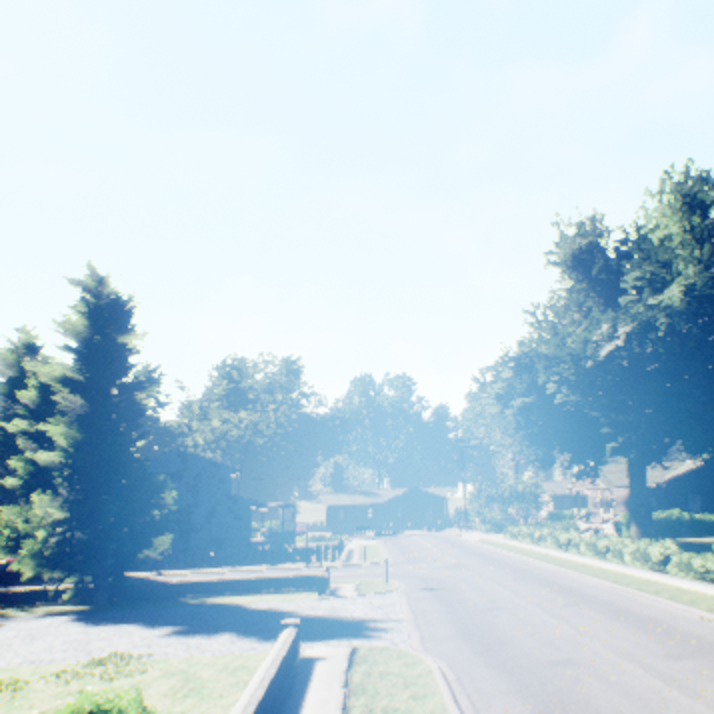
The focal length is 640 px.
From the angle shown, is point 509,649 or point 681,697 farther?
point 509,649

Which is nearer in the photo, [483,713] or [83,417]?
[483,713]

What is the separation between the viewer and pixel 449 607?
2323 cm

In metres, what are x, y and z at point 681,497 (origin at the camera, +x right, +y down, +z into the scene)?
(29.36, 12.85, 56.21)

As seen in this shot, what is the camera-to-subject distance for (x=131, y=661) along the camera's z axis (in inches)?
683

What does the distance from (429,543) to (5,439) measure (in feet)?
148

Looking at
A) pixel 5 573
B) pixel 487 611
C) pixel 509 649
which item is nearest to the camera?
pixel 509 649

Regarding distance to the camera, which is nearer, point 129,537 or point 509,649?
point 509,649

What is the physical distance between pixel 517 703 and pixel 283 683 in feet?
16.1

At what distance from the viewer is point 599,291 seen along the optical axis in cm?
4112

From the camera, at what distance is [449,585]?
29619mm

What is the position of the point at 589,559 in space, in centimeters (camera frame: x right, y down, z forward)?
(1401, 1228, 3744)

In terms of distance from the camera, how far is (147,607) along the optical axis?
27.8 meters

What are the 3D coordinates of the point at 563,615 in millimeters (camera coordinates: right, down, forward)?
(6818, 8574, 20453)

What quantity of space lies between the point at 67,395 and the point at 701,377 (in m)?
35.1

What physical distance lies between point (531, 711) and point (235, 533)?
43.6 m

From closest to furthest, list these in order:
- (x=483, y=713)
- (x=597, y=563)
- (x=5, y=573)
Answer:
(x=483, y=713), (x=597, y=563), (x=5, y=573)

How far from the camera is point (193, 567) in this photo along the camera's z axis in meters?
45.6

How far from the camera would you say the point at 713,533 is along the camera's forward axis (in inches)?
2037

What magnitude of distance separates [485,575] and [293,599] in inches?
425

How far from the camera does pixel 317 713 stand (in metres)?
11.6

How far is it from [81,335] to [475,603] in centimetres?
2166

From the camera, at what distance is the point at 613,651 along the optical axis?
1532 cm
